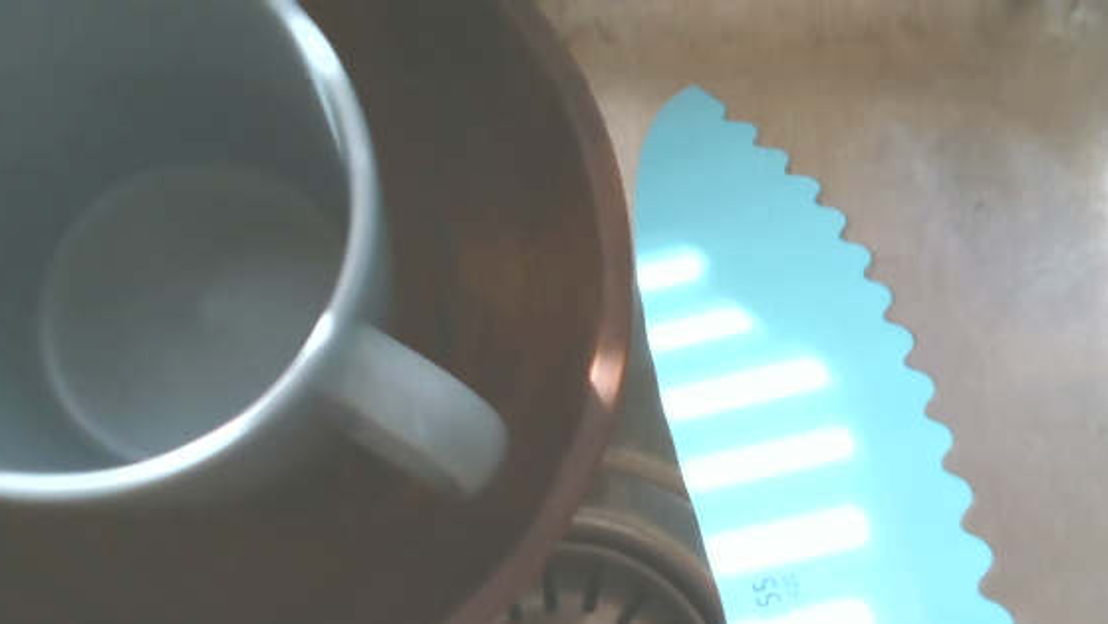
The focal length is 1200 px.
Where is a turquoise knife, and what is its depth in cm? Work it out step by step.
Pixel: (809, 539)
Edges: (707, 555), (967, 499)
Apparent size = √((967 − 707)² + (555 − 499)²) = 266 px
Actual size ≈ 6.2 cm
Distance from the camera = focal length × actual size ÷ apparent size = 1200 × 6.2 ÷ 266 = 28.0 cm
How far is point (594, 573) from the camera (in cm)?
28.7
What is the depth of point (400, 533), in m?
0.252
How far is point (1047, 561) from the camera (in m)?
0.279
